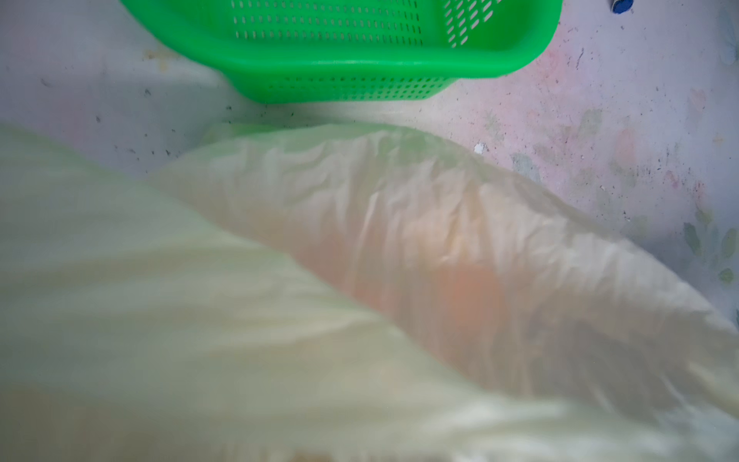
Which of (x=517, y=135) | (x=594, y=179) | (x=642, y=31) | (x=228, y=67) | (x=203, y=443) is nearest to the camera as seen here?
(x=228, y=67)

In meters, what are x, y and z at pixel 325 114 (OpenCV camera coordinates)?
(-0.031, -0.113, 0.228)

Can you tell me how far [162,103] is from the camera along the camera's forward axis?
0.651 feet

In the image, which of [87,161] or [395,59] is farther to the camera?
[87,161]

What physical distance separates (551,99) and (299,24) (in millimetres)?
286

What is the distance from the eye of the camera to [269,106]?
0.713 ft

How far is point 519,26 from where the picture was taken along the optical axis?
0.178 meters

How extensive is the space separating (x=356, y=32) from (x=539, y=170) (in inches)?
9.33

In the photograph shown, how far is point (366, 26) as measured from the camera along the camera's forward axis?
9.39 inches

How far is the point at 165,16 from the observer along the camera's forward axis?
118mm

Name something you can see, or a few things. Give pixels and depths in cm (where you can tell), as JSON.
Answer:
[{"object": "gaping plastic bag", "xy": [399, 200]}, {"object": "worktop", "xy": [599, 100], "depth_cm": 32.1}, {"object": "thin pale-yellow plastic bag", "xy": [239, 320]}]

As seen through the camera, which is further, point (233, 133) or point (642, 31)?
point (642, 31)

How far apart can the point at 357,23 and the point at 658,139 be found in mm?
421

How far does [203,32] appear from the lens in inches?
4.80

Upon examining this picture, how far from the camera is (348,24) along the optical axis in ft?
0.771

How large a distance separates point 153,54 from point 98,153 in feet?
0.268

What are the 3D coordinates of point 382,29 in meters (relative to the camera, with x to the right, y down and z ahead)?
(0.021, -0.195, 0.243)

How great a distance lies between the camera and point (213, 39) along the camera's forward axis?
12.1 cm
